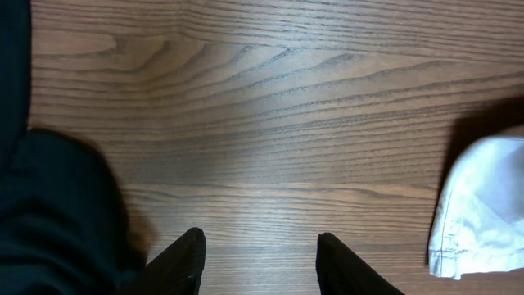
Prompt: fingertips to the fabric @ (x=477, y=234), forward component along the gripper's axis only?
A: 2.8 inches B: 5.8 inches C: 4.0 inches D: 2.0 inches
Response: B

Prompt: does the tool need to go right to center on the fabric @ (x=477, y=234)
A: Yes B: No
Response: A

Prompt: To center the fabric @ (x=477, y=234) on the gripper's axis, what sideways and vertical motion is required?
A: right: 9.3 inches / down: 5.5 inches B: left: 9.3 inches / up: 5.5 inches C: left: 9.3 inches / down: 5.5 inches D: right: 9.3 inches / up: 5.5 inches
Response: A

